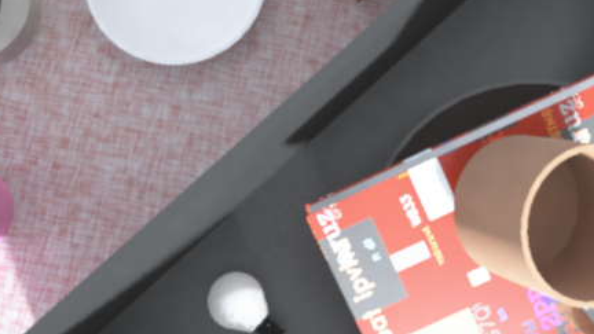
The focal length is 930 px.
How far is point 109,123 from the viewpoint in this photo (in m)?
0.676

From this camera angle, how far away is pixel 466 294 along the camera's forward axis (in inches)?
21.92

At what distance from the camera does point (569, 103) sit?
528 millimetres

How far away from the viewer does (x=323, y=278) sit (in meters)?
0.657

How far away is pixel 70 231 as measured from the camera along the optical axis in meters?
0.668
